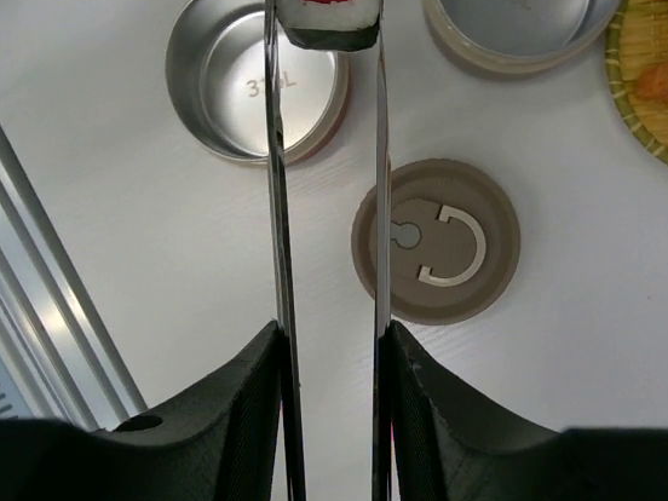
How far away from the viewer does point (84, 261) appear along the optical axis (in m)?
0.382

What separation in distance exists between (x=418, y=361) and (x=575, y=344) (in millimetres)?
278

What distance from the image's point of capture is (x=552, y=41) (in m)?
0.312

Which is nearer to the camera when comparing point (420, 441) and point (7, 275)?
point (420, 441)

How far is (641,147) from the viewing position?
31.2 cm

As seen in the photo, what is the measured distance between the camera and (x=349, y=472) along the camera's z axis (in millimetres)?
371

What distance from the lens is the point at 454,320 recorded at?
1.076 ft

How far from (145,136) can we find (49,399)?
0.236 metres

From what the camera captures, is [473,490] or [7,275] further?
[7,275]

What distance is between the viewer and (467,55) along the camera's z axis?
283 millimetres

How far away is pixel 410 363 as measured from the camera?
10.5cm

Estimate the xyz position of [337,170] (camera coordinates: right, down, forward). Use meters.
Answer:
(0.002, -0.058, 0.344)

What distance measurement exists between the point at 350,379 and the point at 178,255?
163 millimetres

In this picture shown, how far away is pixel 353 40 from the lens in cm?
20.4

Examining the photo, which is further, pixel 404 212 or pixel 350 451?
pixel 350 451

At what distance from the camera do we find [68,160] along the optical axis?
373 mm

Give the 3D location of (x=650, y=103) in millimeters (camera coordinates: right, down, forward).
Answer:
(200, -93, 294)

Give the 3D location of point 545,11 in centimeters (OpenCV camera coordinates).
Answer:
(13.9, -15.7, 31.0)

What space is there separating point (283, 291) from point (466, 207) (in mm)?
146

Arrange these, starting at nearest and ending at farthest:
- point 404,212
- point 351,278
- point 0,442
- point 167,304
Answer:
point 0,442
point 404,212
point 351,278
point 167,304

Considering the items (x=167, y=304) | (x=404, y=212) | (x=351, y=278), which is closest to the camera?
(x=404, y=212)

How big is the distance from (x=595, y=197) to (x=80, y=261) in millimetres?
391

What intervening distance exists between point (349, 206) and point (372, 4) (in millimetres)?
168
